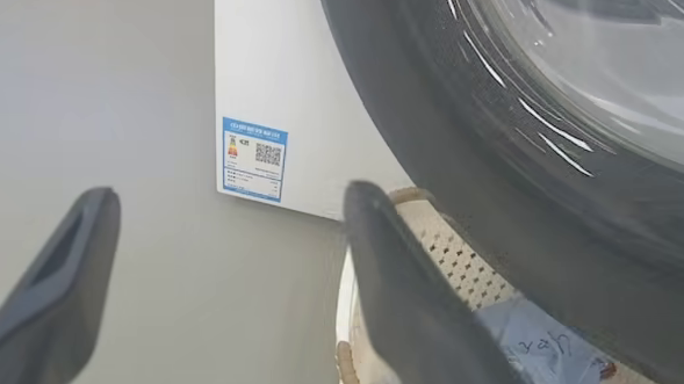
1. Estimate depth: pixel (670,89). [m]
0.44 m
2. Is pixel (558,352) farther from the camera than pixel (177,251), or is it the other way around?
Pixel (177,251)
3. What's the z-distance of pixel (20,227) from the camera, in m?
0.55 m
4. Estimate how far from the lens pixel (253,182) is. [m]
0.58 m
